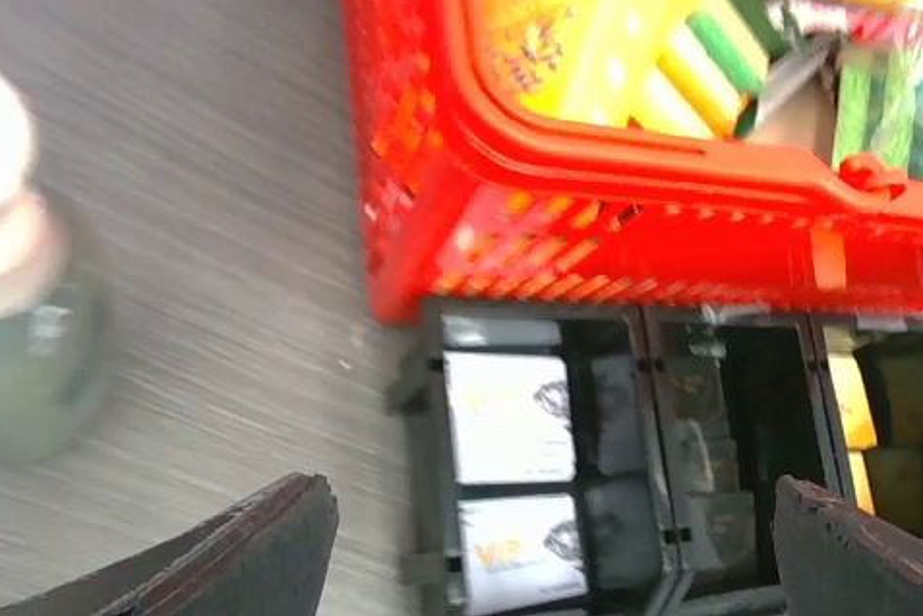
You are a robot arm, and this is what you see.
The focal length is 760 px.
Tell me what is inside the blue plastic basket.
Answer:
The basket is red, holding colourful packets.
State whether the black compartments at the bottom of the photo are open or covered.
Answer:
They are open at the top, so the packets inside can be seen.
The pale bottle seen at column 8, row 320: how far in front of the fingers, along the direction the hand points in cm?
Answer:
7.5cm
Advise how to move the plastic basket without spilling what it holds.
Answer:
Grip it firmly by the rim and keep it level while lifting, since it is full of loose packets.
